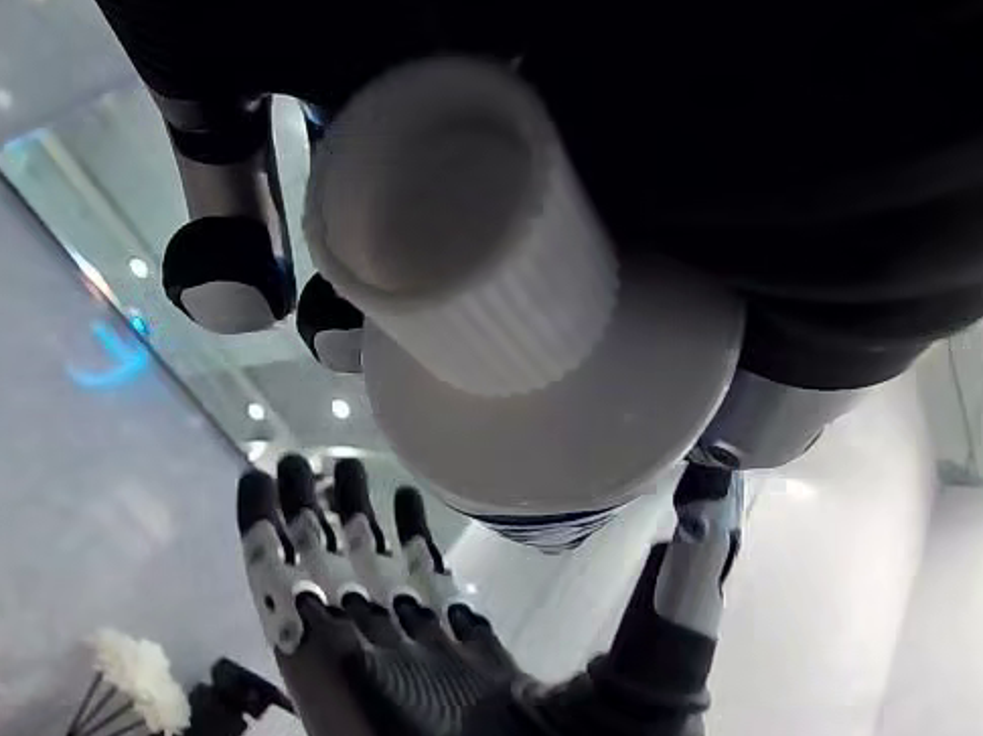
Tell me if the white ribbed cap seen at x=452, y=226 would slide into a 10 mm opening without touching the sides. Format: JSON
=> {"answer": false}
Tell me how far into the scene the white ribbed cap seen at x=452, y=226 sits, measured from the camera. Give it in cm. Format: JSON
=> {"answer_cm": 5.6}
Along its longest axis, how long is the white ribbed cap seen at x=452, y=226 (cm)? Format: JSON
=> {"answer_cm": 3.5}
